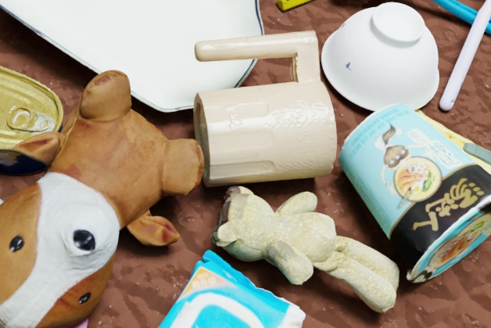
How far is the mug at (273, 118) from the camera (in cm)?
59.7
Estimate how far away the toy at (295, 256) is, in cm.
56.5
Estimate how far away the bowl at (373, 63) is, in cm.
68.0
